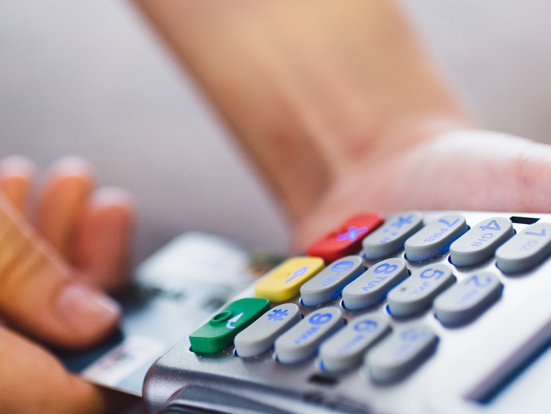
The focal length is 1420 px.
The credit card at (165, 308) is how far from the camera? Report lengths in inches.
The camera is 11.7 inches from the credit card at (165, 308).
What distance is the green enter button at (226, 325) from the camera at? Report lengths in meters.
The camera is 0.238 meters from the green enter button at (226, 325).
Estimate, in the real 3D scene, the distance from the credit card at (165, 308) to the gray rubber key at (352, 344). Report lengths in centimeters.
roughly 8.7 centimeters
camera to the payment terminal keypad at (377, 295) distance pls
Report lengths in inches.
About 9.2 inches.
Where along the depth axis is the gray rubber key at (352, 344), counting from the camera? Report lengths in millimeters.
About 219 millimeters.
